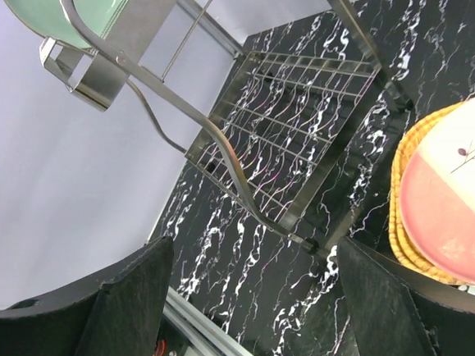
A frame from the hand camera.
[INFO] the wicker left/right of gripper: right
[INFO] the wicker forward distance from tips along the gripper's axis: 9.1 centimetres
